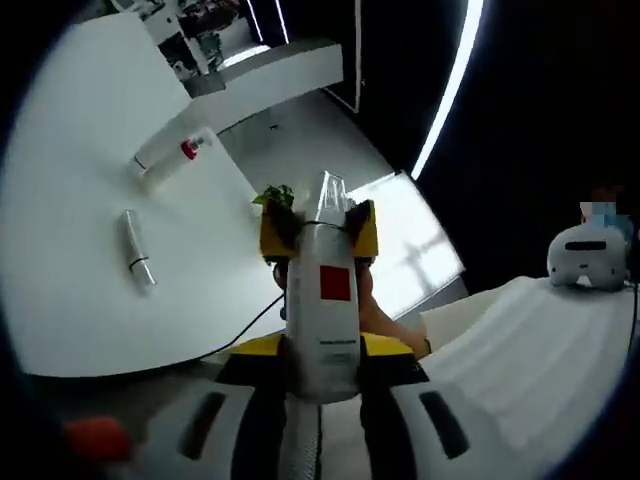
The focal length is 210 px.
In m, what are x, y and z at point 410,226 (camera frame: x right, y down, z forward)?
(1.175, -0.190, 2.684)

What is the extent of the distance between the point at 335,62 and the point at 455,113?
1911mm

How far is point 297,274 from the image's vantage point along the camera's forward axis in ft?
0.334

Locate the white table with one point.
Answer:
[90, 220]

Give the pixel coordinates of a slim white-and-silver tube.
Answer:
[136,250]

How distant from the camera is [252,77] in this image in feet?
6.637

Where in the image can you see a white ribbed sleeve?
[540,350]

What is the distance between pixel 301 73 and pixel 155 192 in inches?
117.09

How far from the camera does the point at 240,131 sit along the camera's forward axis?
3.149m

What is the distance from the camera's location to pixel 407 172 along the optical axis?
9.604 ft

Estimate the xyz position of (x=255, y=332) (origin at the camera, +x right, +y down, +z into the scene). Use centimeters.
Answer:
(-19.2, 26.0, 53.5)

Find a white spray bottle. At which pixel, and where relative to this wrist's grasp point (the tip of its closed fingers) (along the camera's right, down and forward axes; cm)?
(170, 158), offset (-27.4, -19.9, 16.2)

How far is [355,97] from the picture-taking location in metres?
2.854

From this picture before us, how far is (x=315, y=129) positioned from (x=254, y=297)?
3.186 metres

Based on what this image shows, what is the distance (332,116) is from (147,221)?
12.048ft

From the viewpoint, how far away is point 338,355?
84 millimetres

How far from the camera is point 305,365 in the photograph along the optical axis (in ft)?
0.262

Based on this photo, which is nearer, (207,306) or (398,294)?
(207,306)

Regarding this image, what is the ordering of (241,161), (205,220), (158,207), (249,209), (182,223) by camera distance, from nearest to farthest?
(158,207)
(182,223)
(205,220)
(249,209)
(241,161)

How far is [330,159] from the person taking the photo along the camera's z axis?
2.977 m
